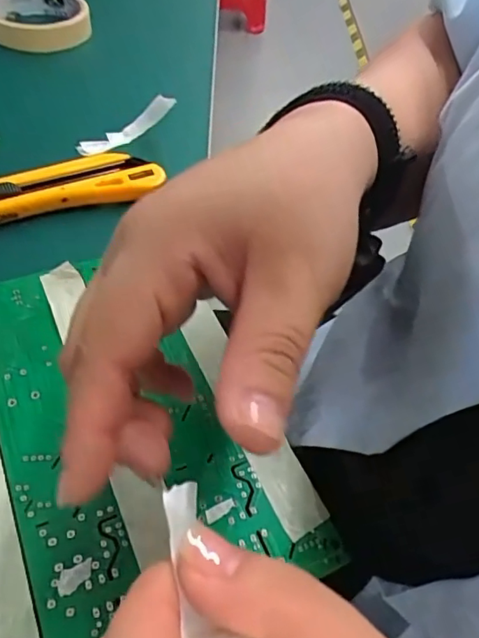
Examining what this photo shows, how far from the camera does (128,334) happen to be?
14.2cm

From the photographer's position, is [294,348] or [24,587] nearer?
[294,348]

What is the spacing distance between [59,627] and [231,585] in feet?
0.351

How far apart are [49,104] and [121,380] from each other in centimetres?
52.5

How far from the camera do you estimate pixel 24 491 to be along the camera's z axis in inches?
8.32

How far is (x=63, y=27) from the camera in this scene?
18.51 inches

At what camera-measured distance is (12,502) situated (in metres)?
0.208

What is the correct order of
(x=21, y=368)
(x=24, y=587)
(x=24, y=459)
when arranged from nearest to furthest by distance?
(x=24, y=587), (x=24, y=459), (x=21, y=368)

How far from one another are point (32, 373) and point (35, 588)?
0.095m

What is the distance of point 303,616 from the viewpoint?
0.107m

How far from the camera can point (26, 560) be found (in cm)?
19.5

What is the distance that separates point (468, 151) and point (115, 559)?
19.3 cm

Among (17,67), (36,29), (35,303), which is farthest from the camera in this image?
(17,67)

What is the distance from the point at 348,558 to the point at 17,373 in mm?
167

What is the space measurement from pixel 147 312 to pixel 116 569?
0.112m

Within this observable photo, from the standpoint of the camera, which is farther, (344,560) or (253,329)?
(344,560)

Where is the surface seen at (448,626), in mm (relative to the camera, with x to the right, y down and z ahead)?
(58, 85, 143)

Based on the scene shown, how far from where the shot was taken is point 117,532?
205 mm

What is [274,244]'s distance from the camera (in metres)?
0.149

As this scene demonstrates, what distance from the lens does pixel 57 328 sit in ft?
0.865

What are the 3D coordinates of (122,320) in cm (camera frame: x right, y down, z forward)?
(-3.2, 0.1, 14.3)

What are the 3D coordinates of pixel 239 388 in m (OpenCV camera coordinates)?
(0.000, 0.018, 0.134)
